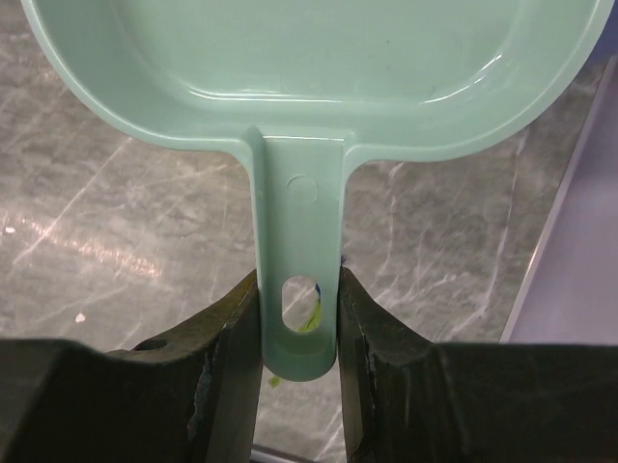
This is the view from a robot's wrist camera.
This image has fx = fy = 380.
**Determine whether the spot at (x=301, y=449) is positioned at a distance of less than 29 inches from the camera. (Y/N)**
Y

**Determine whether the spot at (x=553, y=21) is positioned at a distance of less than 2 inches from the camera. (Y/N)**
N

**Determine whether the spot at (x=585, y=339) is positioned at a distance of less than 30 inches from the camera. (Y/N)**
Y

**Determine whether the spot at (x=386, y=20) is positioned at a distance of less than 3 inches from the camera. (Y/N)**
N

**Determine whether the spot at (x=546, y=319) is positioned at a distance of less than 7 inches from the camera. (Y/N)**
N

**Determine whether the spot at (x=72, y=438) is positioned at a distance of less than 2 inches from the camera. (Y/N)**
Y

